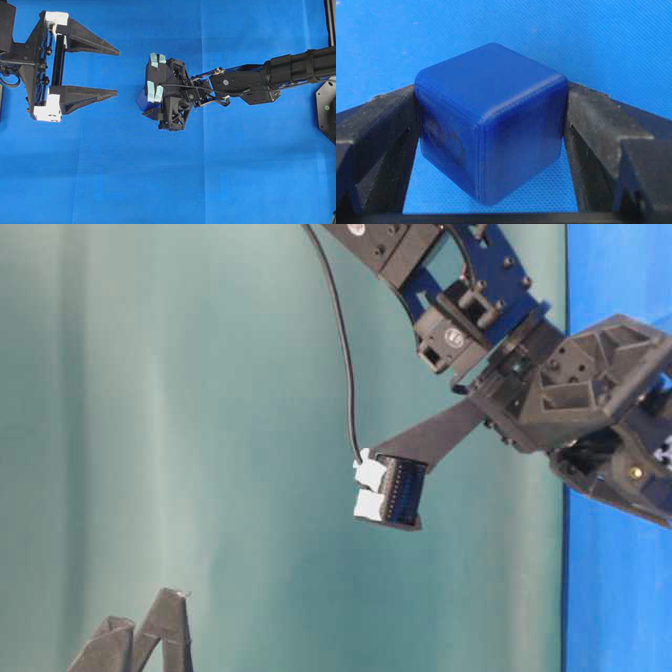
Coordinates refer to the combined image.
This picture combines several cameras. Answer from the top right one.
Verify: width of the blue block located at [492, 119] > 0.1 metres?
No.

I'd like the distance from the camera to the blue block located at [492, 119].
Estimated at 12.4 centimetres.

